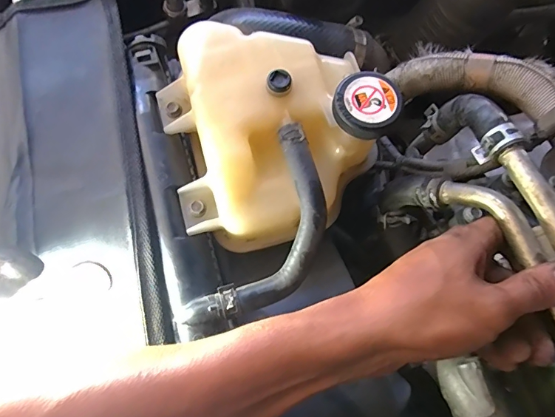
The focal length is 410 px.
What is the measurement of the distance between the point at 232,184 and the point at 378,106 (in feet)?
0.392

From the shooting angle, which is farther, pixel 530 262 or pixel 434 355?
pixel 530 262

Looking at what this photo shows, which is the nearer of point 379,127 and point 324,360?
point 324,360

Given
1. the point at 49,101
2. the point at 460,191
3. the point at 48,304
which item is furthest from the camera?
the point at 49,101

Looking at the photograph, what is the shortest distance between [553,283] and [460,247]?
5.7 centimetres

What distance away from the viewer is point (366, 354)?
23.3 centimetres

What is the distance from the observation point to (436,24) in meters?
0.474

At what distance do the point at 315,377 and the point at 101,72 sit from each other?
0.967 ft

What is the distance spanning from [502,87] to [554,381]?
0.746 ft

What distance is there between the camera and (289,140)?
11.98 inches

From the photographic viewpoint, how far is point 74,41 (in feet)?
1.176

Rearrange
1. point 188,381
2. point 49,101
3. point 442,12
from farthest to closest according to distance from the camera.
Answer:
1. point 442,12
2. point 49,101
3. point 188,381

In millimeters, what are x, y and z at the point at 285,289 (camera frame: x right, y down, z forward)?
(6, 57, 295)

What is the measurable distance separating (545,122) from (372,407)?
24.0 cm

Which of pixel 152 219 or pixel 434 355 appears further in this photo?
pixel 152 219

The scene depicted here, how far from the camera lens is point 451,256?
254mm

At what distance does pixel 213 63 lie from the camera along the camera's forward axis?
32.1cm

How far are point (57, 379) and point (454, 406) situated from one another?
0.274 m

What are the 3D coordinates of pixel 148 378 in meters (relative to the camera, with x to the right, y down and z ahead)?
(-0.071, 0.093, 0.228)

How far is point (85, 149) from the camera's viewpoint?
0.336 m

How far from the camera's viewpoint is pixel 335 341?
22.5 centimetres

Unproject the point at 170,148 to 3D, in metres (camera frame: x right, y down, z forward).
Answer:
(-0.087, -0.049, 0.336)

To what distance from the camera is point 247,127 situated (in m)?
0.310
